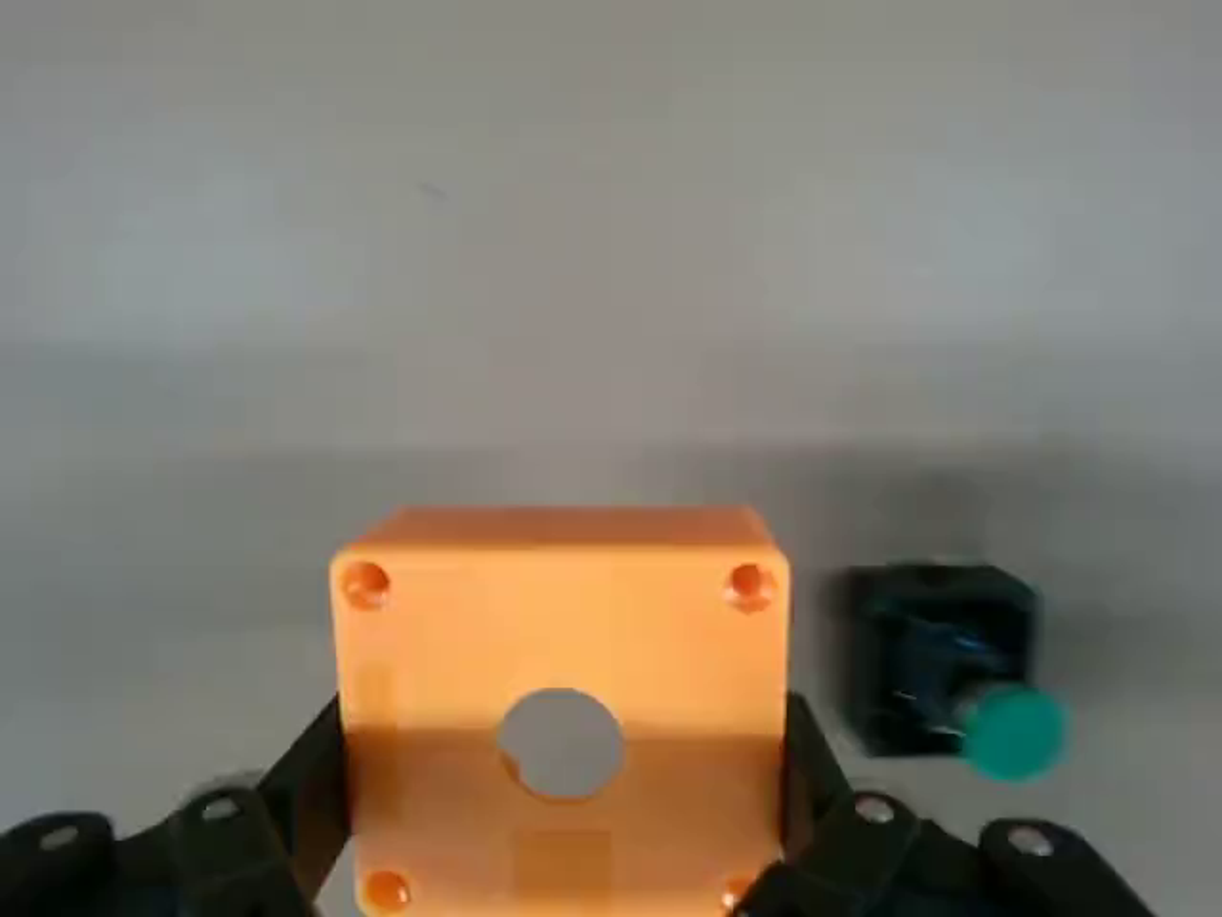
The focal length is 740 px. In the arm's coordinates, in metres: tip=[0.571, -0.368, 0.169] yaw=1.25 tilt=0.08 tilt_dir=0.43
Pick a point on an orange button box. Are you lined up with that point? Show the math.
Orange button box: at (562, 711)
Where the gripper would land: (575, 709)
Gap right in the image ≈ -0.010 m
Gap up in the image ≈ -0.095 m
Image right, in the arm's axes = (cos(yaw), sin(yaw)) = (cos(1.25), sin(1.25)) = (0.315, 0.949)
Image up, in the arm's axes = (-sin(yaw), cos(yaw)) = (-0.949, 0.315)
Move = gap right × image right + gap up × image up = -0.010 × (0.315, 0.949) + (-0.095) × (-0.949, 0.315) = (0.087, -0.039) m
Goal = tip + move = (0.571, -0.368) + (0.087, -0.039) = (0.658, -0.407) m
Length of the move = √(0.087² + (-0.039)²) = 0.095 m
Lined up (within 0.02 m)? 0.095 ≥ 0.02, so no
